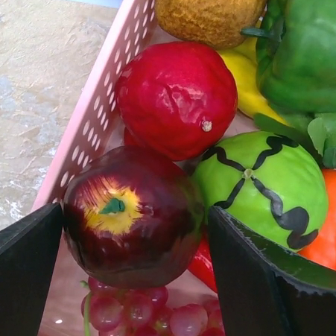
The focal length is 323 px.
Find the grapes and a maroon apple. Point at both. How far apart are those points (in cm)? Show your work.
Grapes: at (143, 314), depth ≈ 18.1 cm
Maroon apple: at (129, 236), depth ≈ 12.9 cm
Difference in the image plane ≈ 5.7 cm
Depth difference = 18.1 - 12.9 = 5.2 cm
Distance = √(difference in the image plane² + depth difference²) = √(5.7² + 5.2²) = 7.7 cm
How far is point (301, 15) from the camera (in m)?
0.158
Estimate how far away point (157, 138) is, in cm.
18.6
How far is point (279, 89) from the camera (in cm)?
18.1
